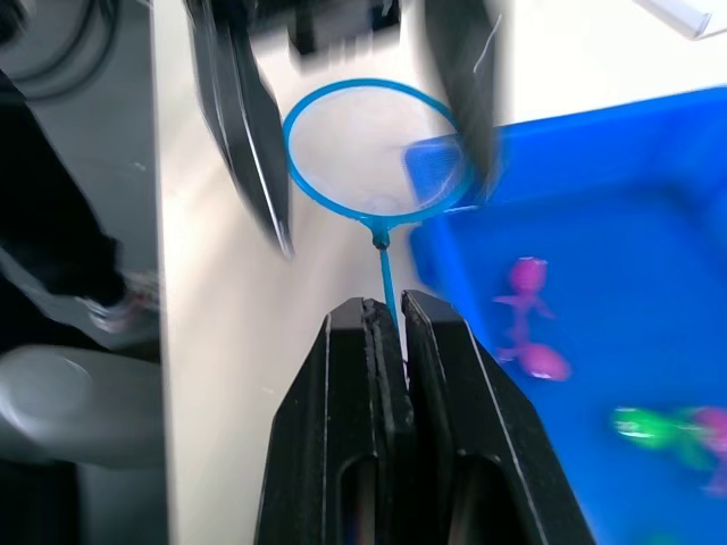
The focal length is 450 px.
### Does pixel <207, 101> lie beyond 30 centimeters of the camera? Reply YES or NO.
NO

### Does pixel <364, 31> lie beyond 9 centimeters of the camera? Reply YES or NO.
YES

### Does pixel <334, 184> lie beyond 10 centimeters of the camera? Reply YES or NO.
YES

